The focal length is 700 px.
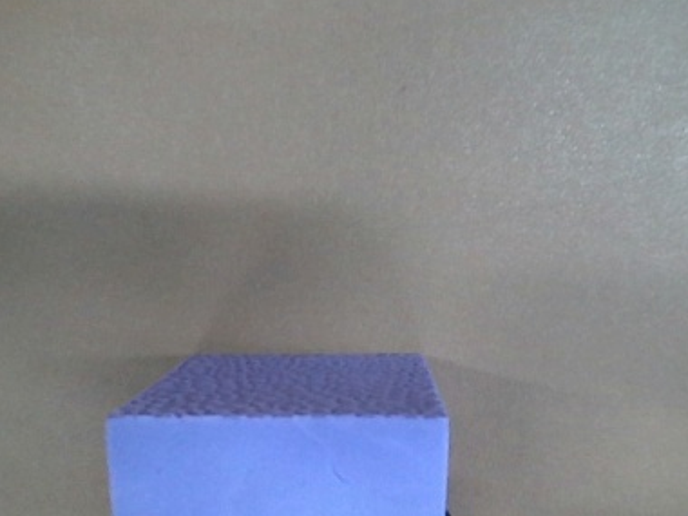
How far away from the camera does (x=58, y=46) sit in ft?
0.56

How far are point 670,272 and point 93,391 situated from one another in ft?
0.48

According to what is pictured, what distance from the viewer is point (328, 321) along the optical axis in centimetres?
17.4

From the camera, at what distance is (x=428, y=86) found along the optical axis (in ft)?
0.55

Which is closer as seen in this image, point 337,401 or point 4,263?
point 337,401

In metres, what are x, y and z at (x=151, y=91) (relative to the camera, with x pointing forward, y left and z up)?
(0.171, 0.047, 0.040)

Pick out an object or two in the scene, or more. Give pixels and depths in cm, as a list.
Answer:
- carried block [279,468]: 11.7 cm

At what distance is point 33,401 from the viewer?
180mm

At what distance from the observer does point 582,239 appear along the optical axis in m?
0.17

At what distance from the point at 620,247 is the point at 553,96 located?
40 millimetres

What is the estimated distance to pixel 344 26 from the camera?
168 millimetres

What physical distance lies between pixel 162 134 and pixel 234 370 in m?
0.06

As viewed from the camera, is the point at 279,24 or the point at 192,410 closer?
the point at 192,410

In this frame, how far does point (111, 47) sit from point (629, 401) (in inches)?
6.09

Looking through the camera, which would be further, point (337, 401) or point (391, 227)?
point (391, 227)

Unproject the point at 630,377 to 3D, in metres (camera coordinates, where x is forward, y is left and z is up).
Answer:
(0.174, -0.072, -0.030)

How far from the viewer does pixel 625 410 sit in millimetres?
175

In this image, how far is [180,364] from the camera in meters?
0.17
